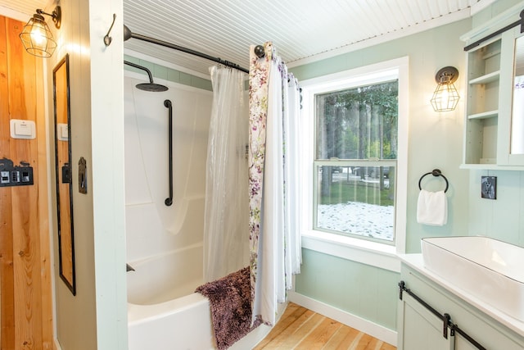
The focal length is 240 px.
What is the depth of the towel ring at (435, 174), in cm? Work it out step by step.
Edges: (418, 182), (448, 182)
Physical size ~ 21.2 cm
Apparent size = 448 - 418 = 30 px
Distance from the camera = focal length * physical size / apparent size = 240 * 21.2 / 30 = 169.6 cm
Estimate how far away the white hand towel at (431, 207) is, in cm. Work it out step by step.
Edges: (431, 191), (431, 225)
Physical size ~ 22.9 cm
Apparent size = 225 - 191 = 34 px
Distance from the camera = focal length * physical size / apparent size = 240 * 22.9 / 34 = 161.6 cm
